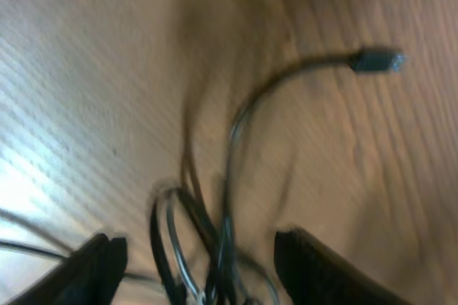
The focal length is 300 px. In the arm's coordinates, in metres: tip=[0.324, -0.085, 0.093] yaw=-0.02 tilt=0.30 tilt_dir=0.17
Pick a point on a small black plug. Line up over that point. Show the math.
Small black plug: pixel (376, 60)
Where the gripper would land: (150, 132)
Gap right in the image ≈ 0.161 m
Gap up in the image ≈ 0.040 m
Image right, in the arm's axes = (cos(yaw), sin(yaw)) = (cos(-0.02), sin(-0.02)) = (1.000, -0.020)
Image up, in the arm's axes = (-sin(yaw), cos(yaw)) = (0.020, 1.000)
Move = gap right · image right + gap up · image up = 0.161 · (1.000, -0.020) + 0.040 · (0.020, 1.000) = (0.162, 0.037) m
New position = tip + move = (0.324, -0.085) + (0.162, 0.037) = (0.486, -0.048) m
Length of the move = √(0.162² + 0.037²) = 0.166 m
Lined up to begin with (within 0.02 m)? 0.166 ≥ 0.02, so no
